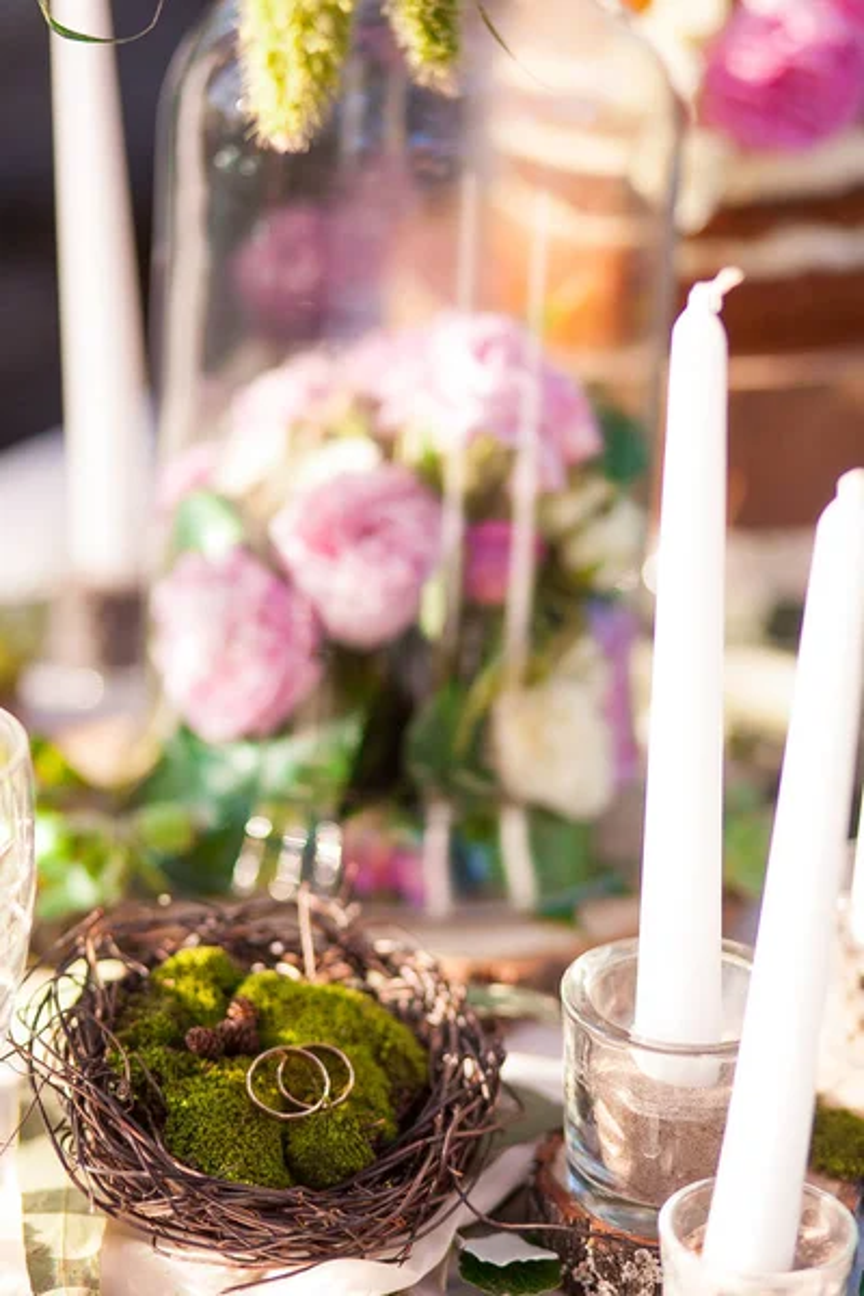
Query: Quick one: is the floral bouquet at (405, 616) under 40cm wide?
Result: Yes
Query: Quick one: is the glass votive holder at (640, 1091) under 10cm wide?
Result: Yes
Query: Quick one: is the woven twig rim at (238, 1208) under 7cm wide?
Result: No
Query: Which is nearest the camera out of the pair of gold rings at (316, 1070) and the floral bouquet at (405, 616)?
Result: The pair of gold rings
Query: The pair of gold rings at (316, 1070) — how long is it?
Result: 2.8cm
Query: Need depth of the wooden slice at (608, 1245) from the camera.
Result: 62.2cm
